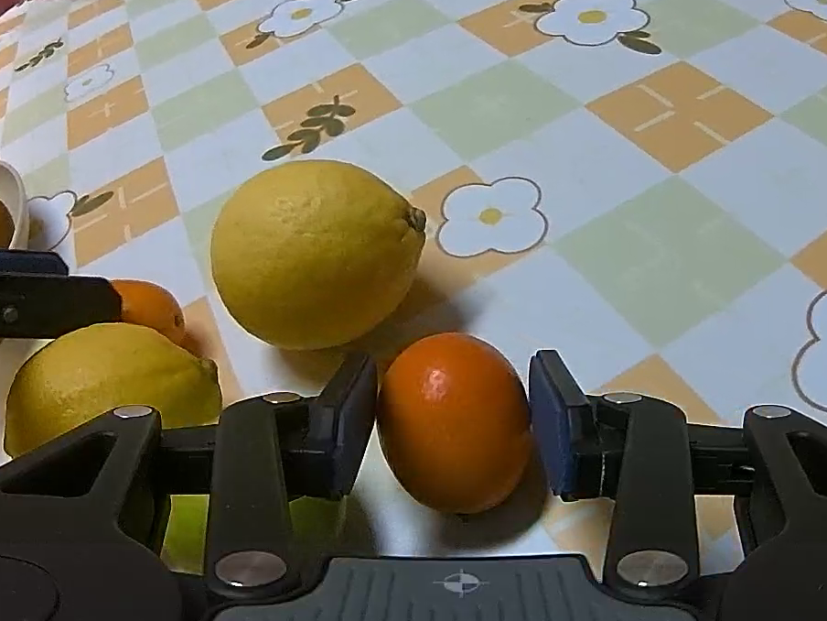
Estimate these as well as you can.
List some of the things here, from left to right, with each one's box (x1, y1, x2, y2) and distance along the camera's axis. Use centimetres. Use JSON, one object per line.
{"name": "yellow lemon", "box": [5, 322, 222, 457], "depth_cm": 15.7}
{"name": "yellow lemon", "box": [210, 160, 425, 350], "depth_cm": 18.0}

